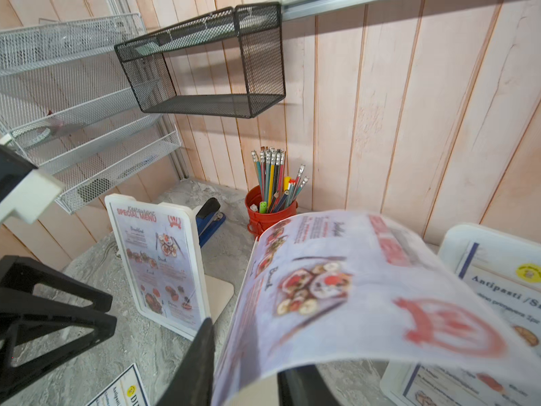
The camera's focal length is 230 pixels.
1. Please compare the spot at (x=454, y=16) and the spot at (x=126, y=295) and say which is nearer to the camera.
the spot at (x=454, y=16)
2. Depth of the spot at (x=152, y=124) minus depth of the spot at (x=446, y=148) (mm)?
roughly 191 millimetres
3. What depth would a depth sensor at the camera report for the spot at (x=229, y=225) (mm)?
roughly 557 millimetres
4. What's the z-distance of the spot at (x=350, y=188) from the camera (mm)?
roughly 507 millimetres
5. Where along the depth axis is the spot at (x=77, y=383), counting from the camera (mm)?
roughly 330 millimetres
